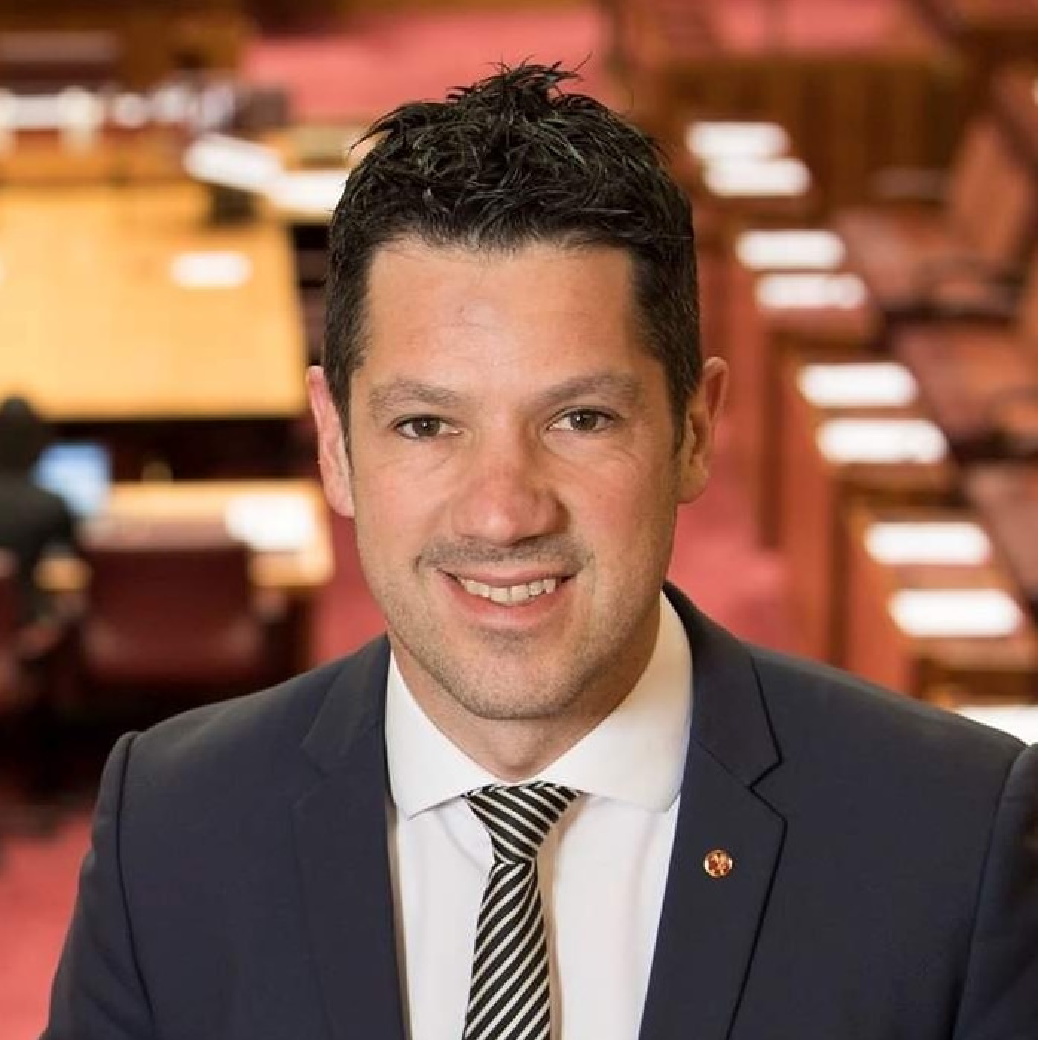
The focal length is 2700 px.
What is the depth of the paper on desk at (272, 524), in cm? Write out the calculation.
Opposite edges: (224, 519), (319, 518)
Actual size ≈ 25.3 cm
Apparent size = √((319 - 224)² + (519 - 518)²) = 95 px
Distance from the camera = focal length × actual size / apparent size = 2700 × 25.3 / 95 = 719.1 cm
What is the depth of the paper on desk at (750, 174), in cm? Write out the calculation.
Opposite edges: (703, 180), (811, 176)
Actual size ≈ 39.0 cm
Apparent size = √((811 - 703)² + (180 - 176)²) = 108 px
Distance from the camera = focal length × actual size / apparent size = 2700 × 39.0 / 108 = 975.0 cm
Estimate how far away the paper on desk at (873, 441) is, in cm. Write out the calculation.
Opposite edges: (816, 442), (946, 440)
Actual size ≈ 33.8 cm
Apparent size = √((946 - 816)² + (442 - 440)²) = 130 px
Distance from the camera = focal length × actual size / apparent size = 2700 × 33.8 / 130 = 702.0 cm
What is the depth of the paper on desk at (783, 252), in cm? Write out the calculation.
Opposite edges: (735, 250), (846, 249)
Actual size ≈ 37.0 cm
Apparent size = √((846 - 735)² + (250 - 249)²) = 111 px
Distance from the camera = focal length × actual size / apparent size = 2700 × 37.0 / 111 = 900.0 cm
